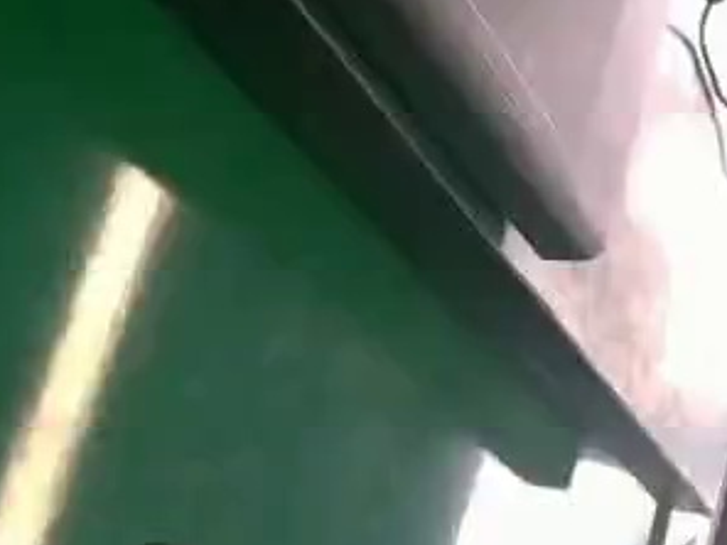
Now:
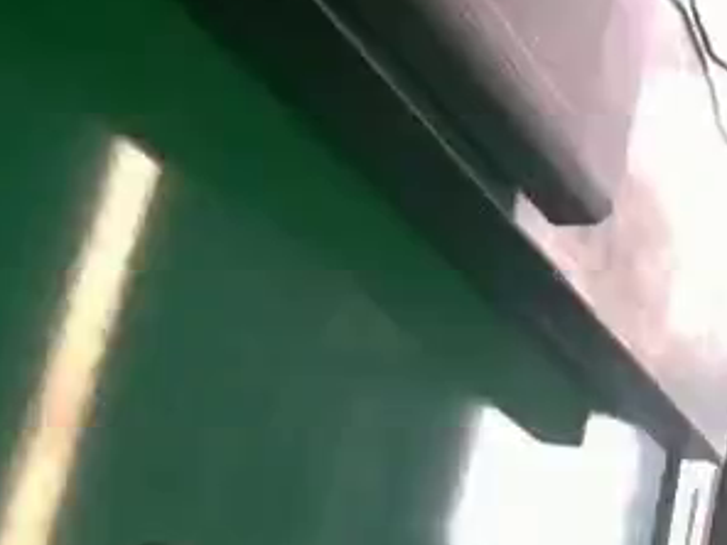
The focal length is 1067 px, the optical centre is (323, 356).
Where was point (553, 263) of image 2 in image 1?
[542, 300]
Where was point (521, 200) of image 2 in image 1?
[511, 232]
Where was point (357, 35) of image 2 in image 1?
[349, 54]
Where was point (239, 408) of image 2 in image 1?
[210, 429]
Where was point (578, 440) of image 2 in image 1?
[566, 484]
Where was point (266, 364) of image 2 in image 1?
[241, 385]
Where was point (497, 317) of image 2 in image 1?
[487, 353]
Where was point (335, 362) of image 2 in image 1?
[314, 387]
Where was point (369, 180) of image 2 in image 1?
[360, 204]
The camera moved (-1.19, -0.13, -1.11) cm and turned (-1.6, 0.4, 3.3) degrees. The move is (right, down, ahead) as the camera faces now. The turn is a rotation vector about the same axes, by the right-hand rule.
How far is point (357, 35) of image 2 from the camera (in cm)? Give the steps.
In image 1: (349, 54)
Lens distortion: small
Corrected for the turn = (349, 54) rotated by (1.6, -0.4, -3.3) degrees = (323, 21)
Disparity in x = 323 − 357 = -34 px
Pixels from centre = 323 − 323 = 0 px
Depth = (focal length × move right − pixels from centre × move ahead) ÷ disparity = (1067 × (-1.19) − 0 × (-1.11)) ÷ (-34) = (-1269.73 − 0) ÷ (-34) = -1269.73 ÷ (-34) = 37.3 cm
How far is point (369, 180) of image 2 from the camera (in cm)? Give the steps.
In image 1: (360, 204)
Lens distortion: small
Corrected for the turn = (360, 204) rotated by (1.6, -0.4, -3.3) degrees = (343, 172)
Disparity in x = 343 − 369 = -26 px
Pixels from centre = 343 − 323 = 20 px
Depth = (focal length × move right − pixels from centre × move ahead) ÷ disparity = (1067 × (-1.19) − 20 × (-1.11)) ÷ (-26) = (-1269.73 − (-22.2)) ÷ (-26) = -1247.53 ÷ (-26) = 48.0 cm
